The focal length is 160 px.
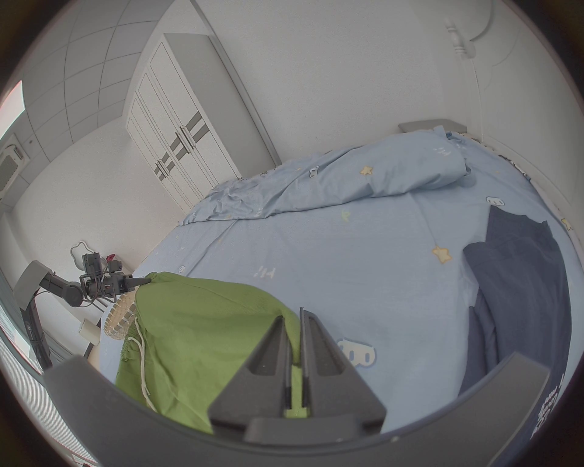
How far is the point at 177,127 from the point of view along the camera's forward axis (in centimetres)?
104.9

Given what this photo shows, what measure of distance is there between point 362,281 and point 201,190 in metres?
1.80

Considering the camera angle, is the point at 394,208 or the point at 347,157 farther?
the point at 347,157

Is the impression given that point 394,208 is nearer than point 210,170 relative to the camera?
Yes

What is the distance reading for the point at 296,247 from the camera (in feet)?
1.15

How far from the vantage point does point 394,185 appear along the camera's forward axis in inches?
13.09

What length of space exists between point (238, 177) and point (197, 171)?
1.713 ft

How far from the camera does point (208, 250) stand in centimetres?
52.3

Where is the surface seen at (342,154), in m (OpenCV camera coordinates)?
(0.183, -0.284, 0.510)

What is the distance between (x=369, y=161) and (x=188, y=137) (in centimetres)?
147.3

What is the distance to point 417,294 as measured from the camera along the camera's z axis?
6.73 inches

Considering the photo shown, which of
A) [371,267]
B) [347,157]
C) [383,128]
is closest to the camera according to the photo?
[371,267]

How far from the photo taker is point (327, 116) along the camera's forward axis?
1072 millimetres

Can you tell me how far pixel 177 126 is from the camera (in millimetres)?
1048

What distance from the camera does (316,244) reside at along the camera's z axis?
33.4 centimetres

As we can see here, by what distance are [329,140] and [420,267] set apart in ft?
4.35

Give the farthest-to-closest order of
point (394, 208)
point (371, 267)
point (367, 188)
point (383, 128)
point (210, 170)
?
point (210, 170)
point (383, 128)
point (367, 188)
point (394, 208)
point (371, 267)

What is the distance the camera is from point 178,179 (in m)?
1.57

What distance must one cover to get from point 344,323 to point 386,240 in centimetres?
16.7

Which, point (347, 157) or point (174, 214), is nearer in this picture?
point (347, 157)

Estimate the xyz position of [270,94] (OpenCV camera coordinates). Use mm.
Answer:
(-180, -1216, 1089)

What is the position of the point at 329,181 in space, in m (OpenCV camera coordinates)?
(0.111, -0.150, 0.434)

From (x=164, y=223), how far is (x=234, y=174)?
72.99 inches
